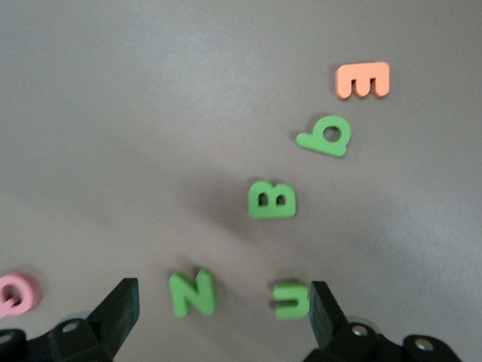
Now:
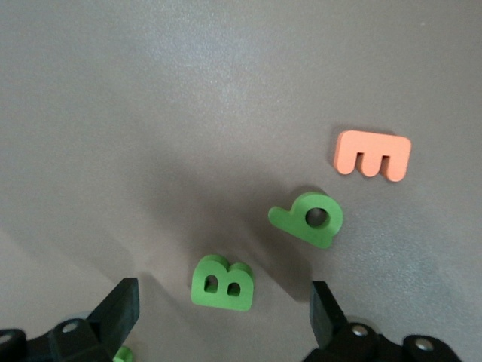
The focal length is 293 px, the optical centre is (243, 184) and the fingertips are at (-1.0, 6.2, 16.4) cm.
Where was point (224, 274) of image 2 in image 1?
[270, 189]
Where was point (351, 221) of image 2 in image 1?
[356, 131]
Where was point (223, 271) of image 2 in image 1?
[270, 188]
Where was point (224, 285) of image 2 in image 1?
[272, 198]
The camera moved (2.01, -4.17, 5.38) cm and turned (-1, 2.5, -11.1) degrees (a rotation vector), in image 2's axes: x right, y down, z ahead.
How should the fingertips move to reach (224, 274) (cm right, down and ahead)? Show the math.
In image 1: (270, 189)
Lens distortion: small
Corrected for the turn = (270, 189) rotated by (1, -2.5, 11.1) degrees = (256, 188)
Shift in y = 188 - 274 = -86 px
Pixels from centre = 188 - 184 = 4 px
Depth = (focal length * move down - pixels from centre * move ahead) / shift = (293 * (-4.17) - 4 * 5.38) / (-86) = (-1221.81 - 21.52) / (-86) = -1243.33 / (-86) = 14.5 cm
Right of the camera = (x - centre x) * depth / focal length = (224 - 243) * 14.5 / 293 = -0.9 cm
Down from the camera = (y - centre y) * depth / focal length = (274 - 184) * 14.5 / 293 = 4.5 cm
Offset = (right, down, depth) - fingertips = (-0.9, 4.5, 14.5) - (-1.0, 6.2, 16.4) = (0.1, -1.7, -1.9) cm
Would closing now pinch that exact spot? no
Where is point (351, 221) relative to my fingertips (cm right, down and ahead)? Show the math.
In image 1: (356, 131)
Lens distortion: small
Corrected for the turn = (356, 131) rotated by (1, -2.5, 11.1) degrees = (350, 148)
Shift in y = 148 - 221 = -73 px
Pixels from centre = 148 - 184 = -36 px
Depth = (focal length * move down - pixels from centre * move ahead) / shift = (293 * (-4.17) - (-36) * 5.38) / (-73) = (-1221.81 - (-193.68)) / (-73) = -1028.13 / (-73) = 14.1 cm
Right of the camera = (x - centre x) * depth / focal length = (351 - 243) * 14.1 / 293 = 5.2 cm
Down from the camera = (y - centre y) * depth / focal length = (221 - 184) * 14.1 / 293 = 1.8 cm
Offset = (right, down, depth) - fingertips = (5.2, 1.8, 14.1) - (-1.0, 6.2, 16.4) = (6.2, -4.4, -2.3) cm
Would closing now pinch that exact spot? no
